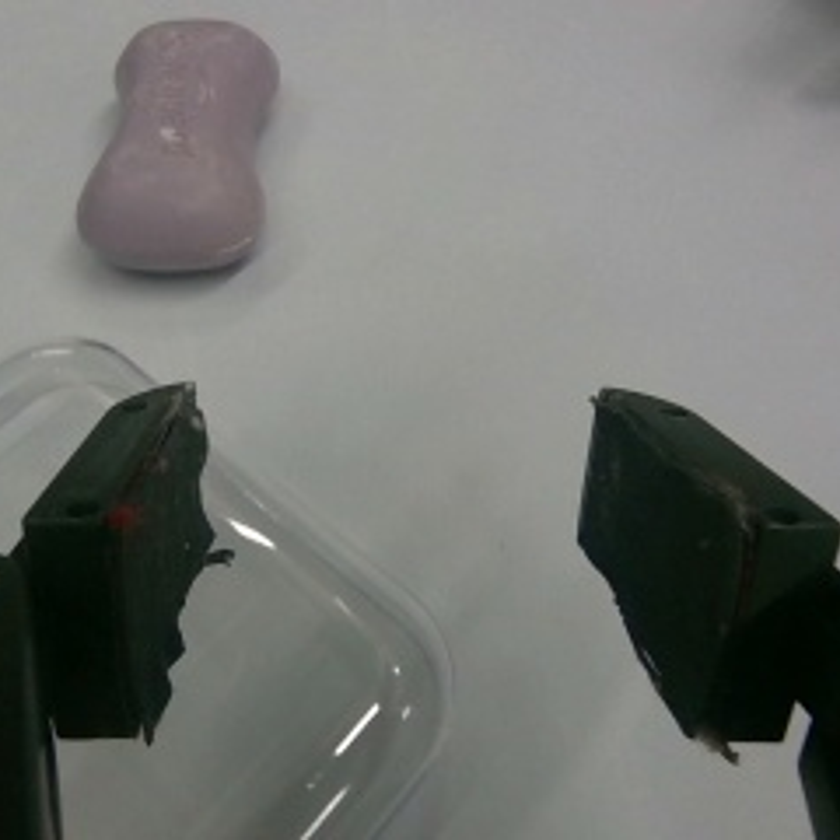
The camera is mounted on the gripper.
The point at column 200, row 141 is 3 centimeters above the table.
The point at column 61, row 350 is 0 centimeters above the table.
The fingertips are 6 centimeters off the table.
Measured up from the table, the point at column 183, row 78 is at 3 centimeters.
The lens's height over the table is 16 centimeters.
